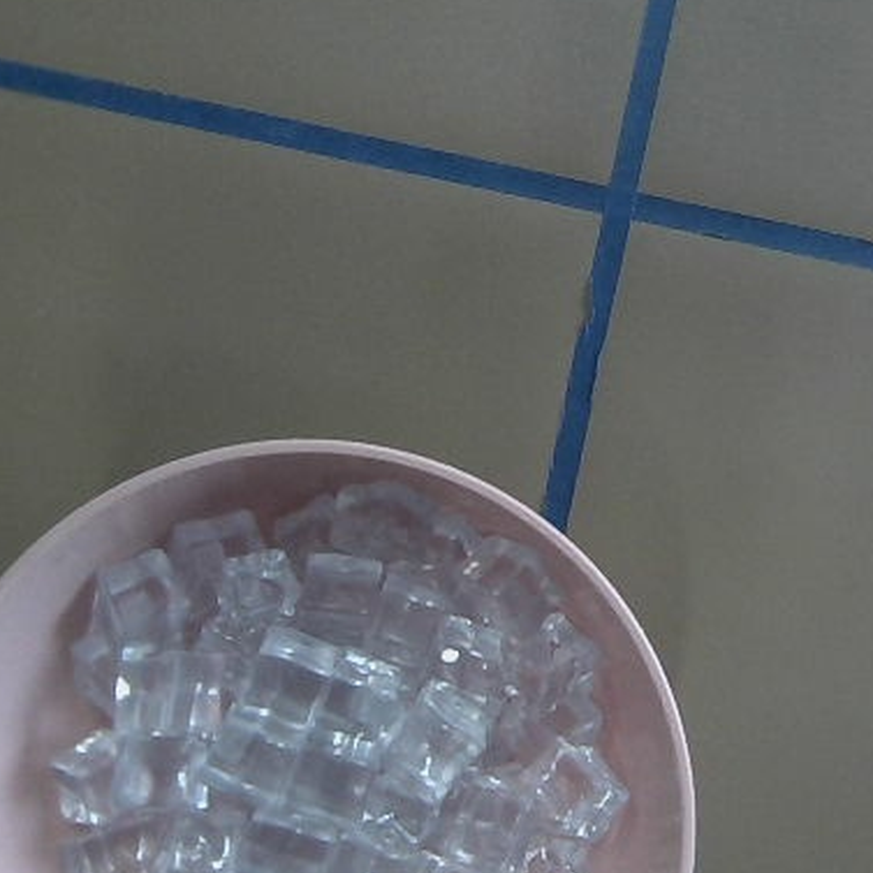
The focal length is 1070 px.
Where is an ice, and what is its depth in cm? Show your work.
Location: (86, 767)
Endpoints: (84, 739), (84, 823)
Size in pixels = 823 - 739 = 84 px
Actual size ≈ 2.4 cm
Distance = focal length × actual size / size in pixels = 1070 × 2.4 / 84 = 30.6 cm
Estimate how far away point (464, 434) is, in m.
0.377
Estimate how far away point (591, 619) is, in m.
0.322
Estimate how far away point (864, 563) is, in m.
0.383
